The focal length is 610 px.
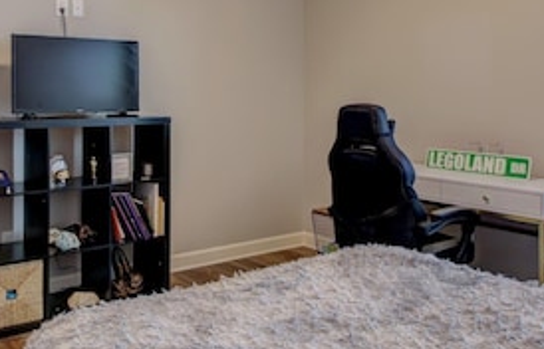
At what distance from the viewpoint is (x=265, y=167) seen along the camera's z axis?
4539mm

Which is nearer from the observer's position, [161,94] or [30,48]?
[30,48]

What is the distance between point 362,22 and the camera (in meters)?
4.22

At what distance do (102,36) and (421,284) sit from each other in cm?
252

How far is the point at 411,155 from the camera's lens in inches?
159

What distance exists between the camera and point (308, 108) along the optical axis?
470 cm

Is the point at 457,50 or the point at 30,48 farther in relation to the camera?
the point at 457,50

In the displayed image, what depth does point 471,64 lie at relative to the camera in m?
3.67

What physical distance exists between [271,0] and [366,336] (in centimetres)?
332

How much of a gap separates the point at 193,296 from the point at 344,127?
146 centimetres

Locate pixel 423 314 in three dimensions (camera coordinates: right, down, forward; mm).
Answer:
(390, 357, 1699)

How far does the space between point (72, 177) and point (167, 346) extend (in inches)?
89.6

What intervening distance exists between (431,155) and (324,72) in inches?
45.2

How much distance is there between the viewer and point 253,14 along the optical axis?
4.33 m

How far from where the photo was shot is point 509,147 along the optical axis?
3.56 m

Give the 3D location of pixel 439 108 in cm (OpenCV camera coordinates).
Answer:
(103, -42, 387)

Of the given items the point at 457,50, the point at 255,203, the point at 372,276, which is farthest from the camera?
the point at 255,203

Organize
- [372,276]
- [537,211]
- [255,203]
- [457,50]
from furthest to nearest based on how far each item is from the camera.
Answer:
[255,203]
[457,50]
[537,211]
[372,276]

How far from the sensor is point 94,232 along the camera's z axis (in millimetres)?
3403

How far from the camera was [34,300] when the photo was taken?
3107 millimetres

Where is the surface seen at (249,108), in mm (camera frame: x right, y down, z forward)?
(-172, -488, 4388)

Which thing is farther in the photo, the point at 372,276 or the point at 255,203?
the point at 255,203

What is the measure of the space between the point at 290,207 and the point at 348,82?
1052mm
